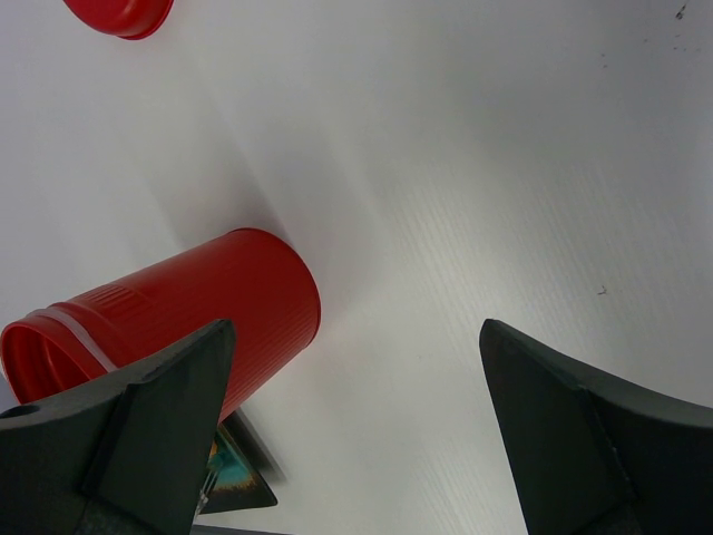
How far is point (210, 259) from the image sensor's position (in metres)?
0.27

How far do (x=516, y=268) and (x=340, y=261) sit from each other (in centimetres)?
11.1

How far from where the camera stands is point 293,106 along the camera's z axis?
0.26 m

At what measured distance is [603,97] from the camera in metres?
0.19

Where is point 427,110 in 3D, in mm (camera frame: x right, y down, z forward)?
(34, -84, 226)

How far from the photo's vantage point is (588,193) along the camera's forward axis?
20.4 centimetres

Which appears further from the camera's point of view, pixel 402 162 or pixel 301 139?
pixel 301 139

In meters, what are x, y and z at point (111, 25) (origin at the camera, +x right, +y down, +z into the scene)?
(-0.161, -0.160, 0.279)

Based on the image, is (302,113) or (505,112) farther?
(302,113)

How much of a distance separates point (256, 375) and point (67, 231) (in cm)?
31.1

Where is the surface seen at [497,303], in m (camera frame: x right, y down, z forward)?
(0.077, 0.018, 0.247)

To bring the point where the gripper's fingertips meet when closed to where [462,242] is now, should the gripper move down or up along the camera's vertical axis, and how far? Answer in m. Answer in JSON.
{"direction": "up", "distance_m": 0.036}

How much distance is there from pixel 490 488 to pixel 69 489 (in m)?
0.29

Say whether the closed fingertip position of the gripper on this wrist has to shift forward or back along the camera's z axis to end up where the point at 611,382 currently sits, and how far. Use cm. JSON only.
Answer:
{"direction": "back", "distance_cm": 6.0}

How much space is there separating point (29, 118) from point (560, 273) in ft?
1.52

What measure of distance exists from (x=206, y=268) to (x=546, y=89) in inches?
7.99

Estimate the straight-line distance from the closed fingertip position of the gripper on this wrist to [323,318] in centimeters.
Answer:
16.8

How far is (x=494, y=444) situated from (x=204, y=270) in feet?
0.70

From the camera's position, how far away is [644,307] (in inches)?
8.32

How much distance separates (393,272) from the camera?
0.27m

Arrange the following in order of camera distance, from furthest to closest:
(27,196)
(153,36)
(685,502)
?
(27,196)
(153,36)
(685,502)

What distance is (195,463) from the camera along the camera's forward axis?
0.372 feet

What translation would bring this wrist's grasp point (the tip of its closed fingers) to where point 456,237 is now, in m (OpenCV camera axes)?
(0.055, -0.039, 0.095)

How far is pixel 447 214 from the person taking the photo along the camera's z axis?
24.1cm

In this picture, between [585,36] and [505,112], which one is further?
[505,112]

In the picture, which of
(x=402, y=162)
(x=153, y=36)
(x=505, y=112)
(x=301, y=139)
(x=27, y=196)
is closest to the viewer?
(x=505, y=112)

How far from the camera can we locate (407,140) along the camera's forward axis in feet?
0.78
